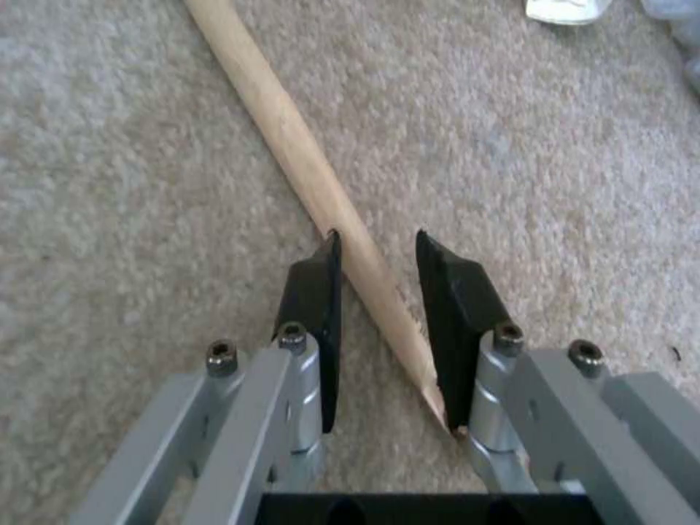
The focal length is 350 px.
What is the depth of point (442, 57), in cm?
19.9
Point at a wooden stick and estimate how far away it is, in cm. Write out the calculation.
Position in the image: (306, 168)
Endpoints: (311, 217), (347, 196)
Span in pixels = sqrt((347 - 311)^2 + (217 - 196)^2) = 42 px
Physical span ≈ 1.6 cm
Depth = focal length * physical span / span in pixels = 350 * 1.6 / 42 = 13.3 cm
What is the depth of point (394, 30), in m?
0.20
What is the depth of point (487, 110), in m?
0.20
